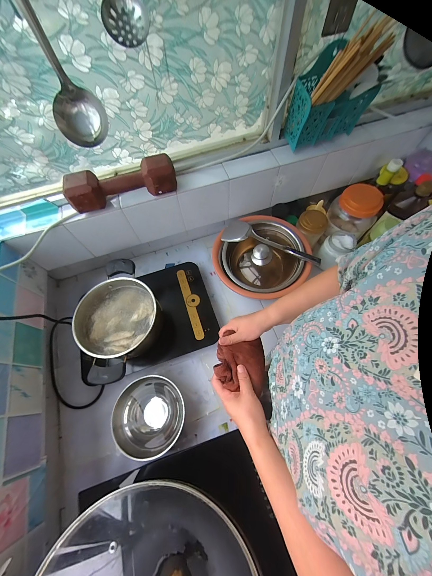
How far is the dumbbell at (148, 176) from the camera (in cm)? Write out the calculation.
Edges: (64, 196), (175, 172)
True size ≈ 27.7 cm
Apparent size = √((175 - 64)² + (196 - 172)²) = 114 px
Focal length ≈ 210 px
Depth = focal length × true size / apparent size = 210 × 27.7 / 114 = 51.0 cm
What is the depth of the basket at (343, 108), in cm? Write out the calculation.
Edges: (344, 39), (293, 151)
True size ≈ 30.3 cm
Apparent size = √((344 - 293)² + (151 - 39)²) = 123 px
Depth = focal length × true size / apparent size = 210 × 30.3 / 123 = 51.7 cm
